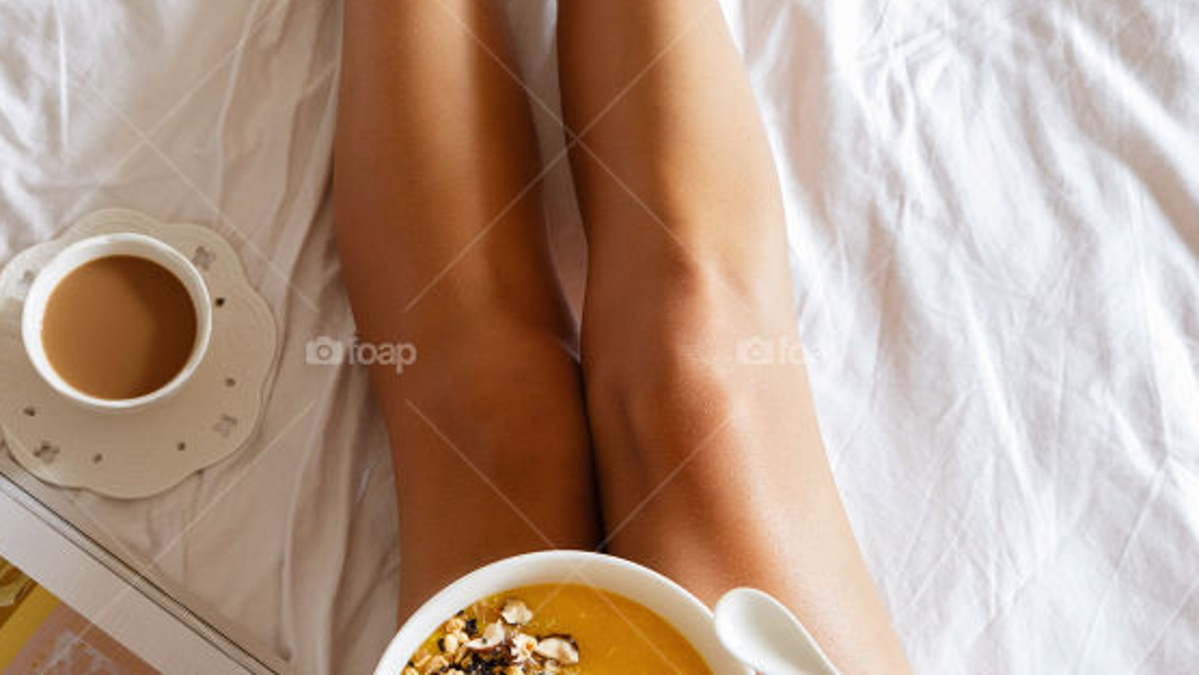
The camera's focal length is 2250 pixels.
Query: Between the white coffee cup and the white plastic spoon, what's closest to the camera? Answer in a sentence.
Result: Looking at the white coffee cup and the white plastic spoon, what sits nearer the lens is the white plastic spoon.
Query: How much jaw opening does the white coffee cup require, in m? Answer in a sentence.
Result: Edge to edge, the white coffee cup spans 0.086 meters.
